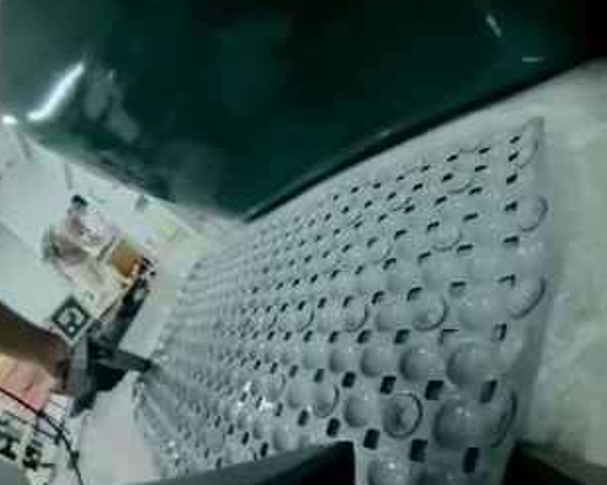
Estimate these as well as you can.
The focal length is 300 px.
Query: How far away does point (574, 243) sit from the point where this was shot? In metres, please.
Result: 0.111 m
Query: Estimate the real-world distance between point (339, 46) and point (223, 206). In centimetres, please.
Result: 38.5 cm
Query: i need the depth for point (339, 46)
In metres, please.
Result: 0.289 m
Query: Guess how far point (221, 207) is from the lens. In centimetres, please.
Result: 61.2 cm
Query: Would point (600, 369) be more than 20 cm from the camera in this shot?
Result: No
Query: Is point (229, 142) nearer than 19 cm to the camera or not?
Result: No
